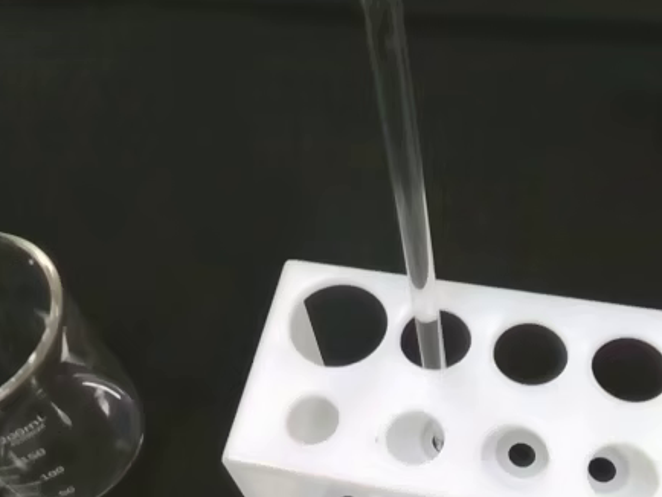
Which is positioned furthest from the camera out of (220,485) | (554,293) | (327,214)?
(327,214)

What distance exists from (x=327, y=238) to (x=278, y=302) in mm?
119

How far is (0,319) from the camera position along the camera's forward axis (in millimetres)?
335

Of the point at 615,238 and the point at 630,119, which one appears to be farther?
the point at 630,119

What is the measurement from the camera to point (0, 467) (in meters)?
0.31

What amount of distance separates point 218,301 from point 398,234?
8.4 cm

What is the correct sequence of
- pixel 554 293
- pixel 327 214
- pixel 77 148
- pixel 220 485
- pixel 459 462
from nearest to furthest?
pixel 459 462
pixel 220 485
pixel 554 293
pixel 327 214
pixel 77 148

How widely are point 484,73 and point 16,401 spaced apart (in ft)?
0.90

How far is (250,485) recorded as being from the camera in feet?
0.93

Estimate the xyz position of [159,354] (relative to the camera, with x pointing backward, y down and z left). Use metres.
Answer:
(-0.390, 0.044, 0.071)

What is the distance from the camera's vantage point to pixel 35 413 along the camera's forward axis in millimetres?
299

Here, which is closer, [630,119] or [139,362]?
[139,362]

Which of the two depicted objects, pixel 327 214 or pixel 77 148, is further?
pixel 77 148

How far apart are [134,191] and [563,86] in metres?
0.21

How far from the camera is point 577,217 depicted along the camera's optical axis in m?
0.40

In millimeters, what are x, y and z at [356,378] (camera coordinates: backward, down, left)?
(-276, 39, -7)

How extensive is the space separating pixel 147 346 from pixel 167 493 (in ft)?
0.21

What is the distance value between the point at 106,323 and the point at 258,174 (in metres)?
0.10

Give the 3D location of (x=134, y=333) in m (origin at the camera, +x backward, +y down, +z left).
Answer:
(-0.397, 0.036, 0.083)

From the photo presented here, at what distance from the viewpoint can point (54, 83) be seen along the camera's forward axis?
489 mm

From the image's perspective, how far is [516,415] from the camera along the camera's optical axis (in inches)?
10.39

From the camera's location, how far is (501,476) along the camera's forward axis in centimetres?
25.6

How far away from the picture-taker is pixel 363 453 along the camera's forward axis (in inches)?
10.36
